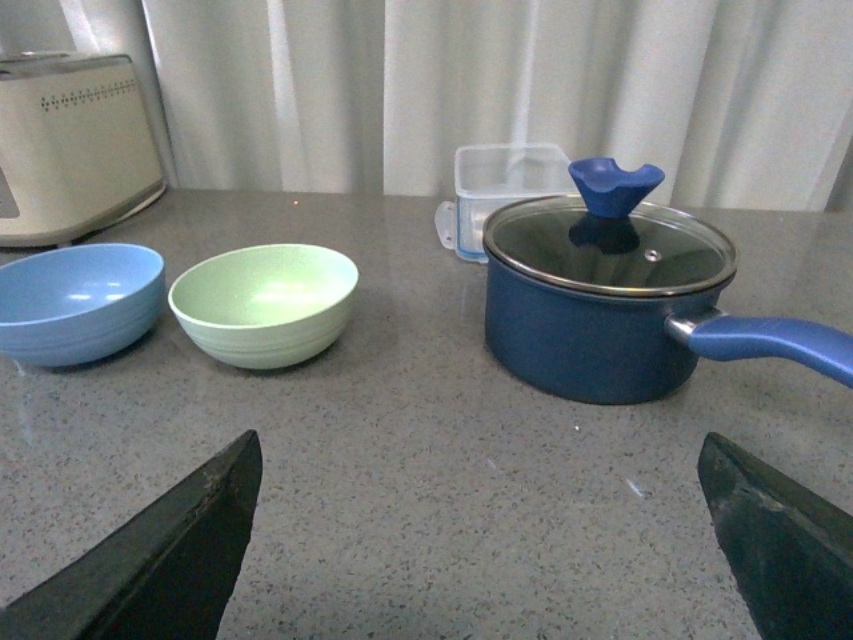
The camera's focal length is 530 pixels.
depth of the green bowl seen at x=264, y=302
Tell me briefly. It's 17.4 inches away.
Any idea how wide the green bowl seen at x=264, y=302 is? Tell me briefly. That'd be about 4.8 inches.
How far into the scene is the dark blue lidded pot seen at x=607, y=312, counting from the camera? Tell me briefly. The depth is 12.2 inches.
